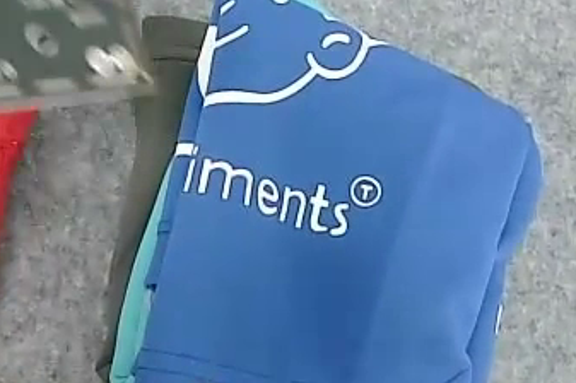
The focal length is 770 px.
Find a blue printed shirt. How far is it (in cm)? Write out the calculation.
Location: (339, 248)
Opposite edges: (165, 181), (505, 280)
Span in the image = √((505 − 165)² + (280 − 181)²) = 354 px
Physical span ≈ 13.9 cm
Depth = focal length × physical span / span in the image = 770 × 13.9 / 354 = 30.2 cm
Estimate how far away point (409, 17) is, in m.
0.397
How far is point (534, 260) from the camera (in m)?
0.398
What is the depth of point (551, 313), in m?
0.396
